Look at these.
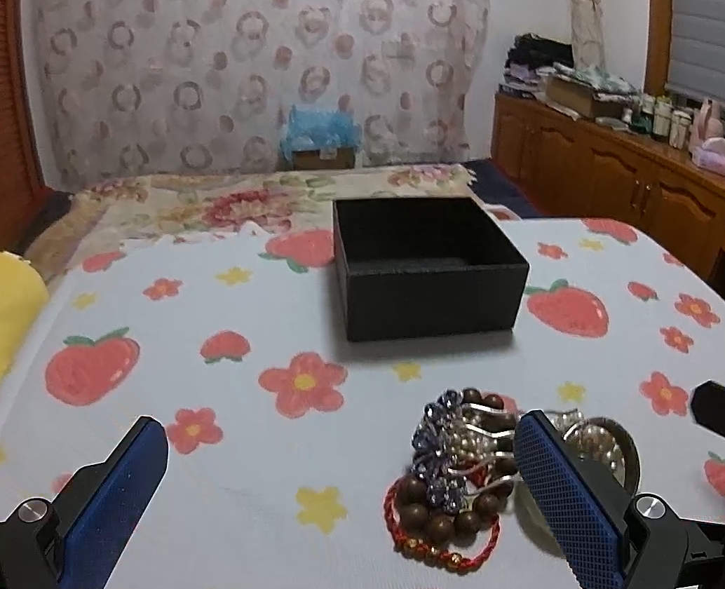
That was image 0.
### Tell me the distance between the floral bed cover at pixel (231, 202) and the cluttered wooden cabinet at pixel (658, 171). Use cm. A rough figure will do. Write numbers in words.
one hundred forty-four centimetres

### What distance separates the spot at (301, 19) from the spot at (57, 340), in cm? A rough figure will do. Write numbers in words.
one hundred ninety-nine centimetres

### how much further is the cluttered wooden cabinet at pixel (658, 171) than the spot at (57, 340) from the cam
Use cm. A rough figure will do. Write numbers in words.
ninety-two centimetres

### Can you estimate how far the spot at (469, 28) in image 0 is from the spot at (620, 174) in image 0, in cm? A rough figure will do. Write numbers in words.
one hundred twelve centimetres

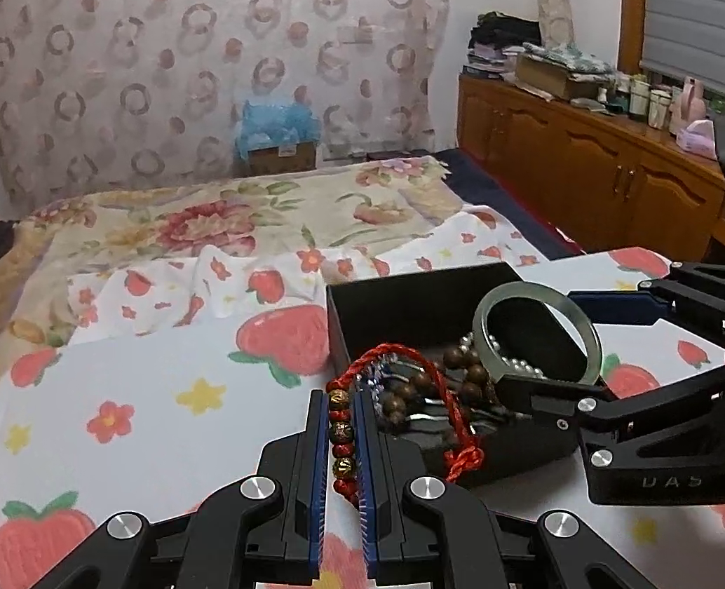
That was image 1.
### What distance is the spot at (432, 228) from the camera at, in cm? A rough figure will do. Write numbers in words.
one hundred four centimetres

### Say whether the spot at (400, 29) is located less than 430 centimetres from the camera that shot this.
yes

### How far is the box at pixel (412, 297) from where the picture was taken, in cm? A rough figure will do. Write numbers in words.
twenty-eight centimetres

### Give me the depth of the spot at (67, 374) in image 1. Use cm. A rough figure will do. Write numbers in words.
twenty-seven centimetres

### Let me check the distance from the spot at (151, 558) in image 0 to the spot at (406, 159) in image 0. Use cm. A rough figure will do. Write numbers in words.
two hundred twenty-three centimetres

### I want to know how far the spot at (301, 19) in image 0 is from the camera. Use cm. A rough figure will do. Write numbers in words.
one hundred seventy-four centimetres

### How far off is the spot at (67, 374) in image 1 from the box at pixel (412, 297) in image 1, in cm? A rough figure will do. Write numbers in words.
twenty-six centimetres

